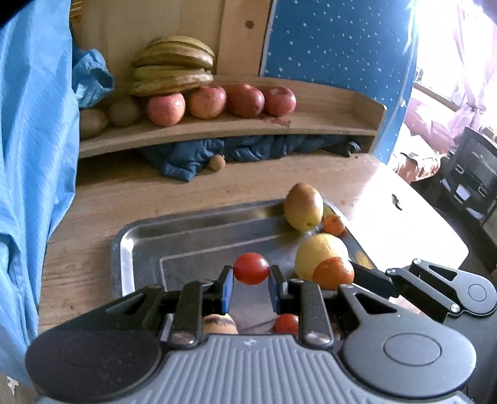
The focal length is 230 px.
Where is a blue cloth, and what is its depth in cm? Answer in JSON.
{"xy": [180, 160], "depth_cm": 33.9}
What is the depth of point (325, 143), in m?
0.482
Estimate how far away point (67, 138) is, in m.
0.222
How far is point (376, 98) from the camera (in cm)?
51.3
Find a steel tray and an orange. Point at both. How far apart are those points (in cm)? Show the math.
Steel tray: pixel (175, 250), depth: about 25.0 cm
Orange: pixel (334, 226), depth: about 29.0 cm
Offset across the image: about 19.7 cm
Depth offset = 29.0 - 25.0 = 4.0 cm
Straight-line distance = sqrt(offset across the image^2 + depth offset^2) = sqrt(19.7^2 + 4.0^2) = 20.1 cm
